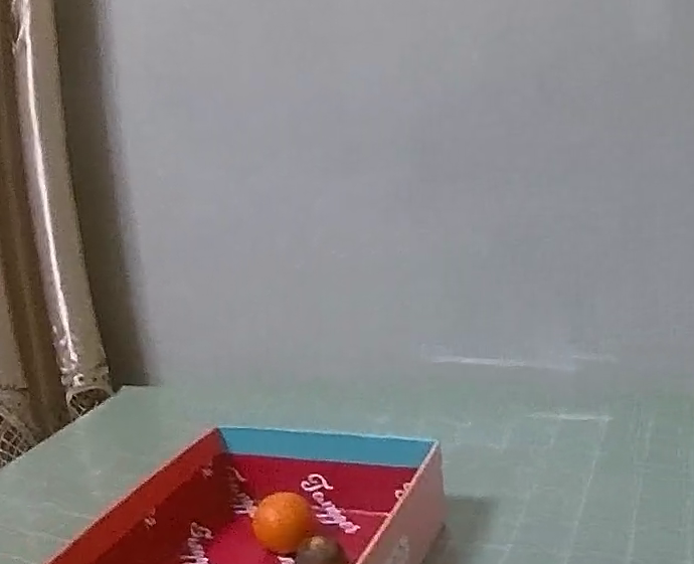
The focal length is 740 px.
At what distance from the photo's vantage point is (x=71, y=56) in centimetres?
86.4

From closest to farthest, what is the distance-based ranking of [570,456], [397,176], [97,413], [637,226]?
[570,456] < [637,226] < [397,176] < [97,413]

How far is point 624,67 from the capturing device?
0.591 m

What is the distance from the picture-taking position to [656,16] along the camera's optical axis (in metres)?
0.569

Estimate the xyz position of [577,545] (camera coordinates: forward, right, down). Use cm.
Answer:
(41.4, 13.8, 15.7)

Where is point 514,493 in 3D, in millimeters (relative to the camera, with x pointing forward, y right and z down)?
(491, 114, 144)

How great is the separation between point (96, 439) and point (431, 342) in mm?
341

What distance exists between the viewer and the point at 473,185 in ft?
2.207

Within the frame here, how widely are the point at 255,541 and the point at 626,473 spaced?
26.4cm

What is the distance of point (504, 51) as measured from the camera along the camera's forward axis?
636 mm

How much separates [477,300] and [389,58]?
244 mm

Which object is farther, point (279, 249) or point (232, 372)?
point (232, 372)

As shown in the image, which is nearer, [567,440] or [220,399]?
[567,440]

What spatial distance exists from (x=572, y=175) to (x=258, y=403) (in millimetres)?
367

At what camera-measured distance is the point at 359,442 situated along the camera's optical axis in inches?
18.78

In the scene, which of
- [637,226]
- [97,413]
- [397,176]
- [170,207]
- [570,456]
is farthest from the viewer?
[170,207]

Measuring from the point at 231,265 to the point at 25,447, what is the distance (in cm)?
32.4

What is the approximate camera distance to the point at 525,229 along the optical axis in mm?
658

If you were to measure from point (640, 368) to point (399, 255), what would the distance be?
249mm

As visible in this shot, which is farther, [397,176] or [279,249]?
[279,249]

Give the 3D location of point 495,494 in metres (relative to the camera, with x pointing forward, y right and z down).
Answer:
(0.491, 0.101, 0.145)

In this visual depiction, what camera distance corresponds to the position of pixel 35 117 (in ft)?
2.599

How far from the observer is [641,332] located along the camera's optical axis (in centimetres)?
62.5
